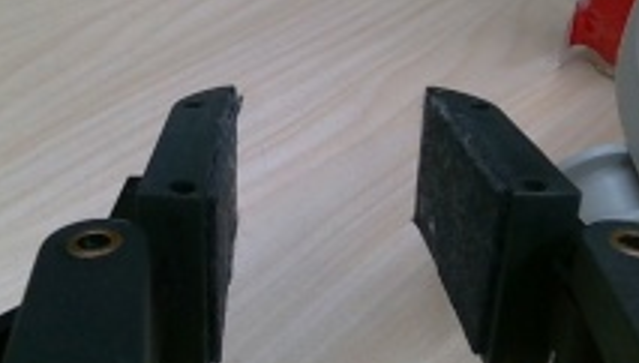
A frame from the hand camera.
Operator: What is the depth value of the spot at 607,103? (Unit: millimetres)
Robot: 312 millimetres, roughly.
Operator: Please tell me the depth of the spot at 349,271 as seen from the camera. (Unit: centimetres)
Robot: Maybe 23.3 centimetres.
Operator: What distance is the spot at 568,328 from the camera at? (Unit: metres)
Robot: 0.081 metres or so.
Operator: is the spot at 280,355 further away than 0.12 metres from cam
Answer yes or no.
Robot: yes
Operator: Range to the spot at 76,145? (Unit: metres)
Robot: 0.244 metres or so.
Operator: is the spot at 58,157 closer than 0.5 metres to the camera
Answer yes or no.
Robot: yes
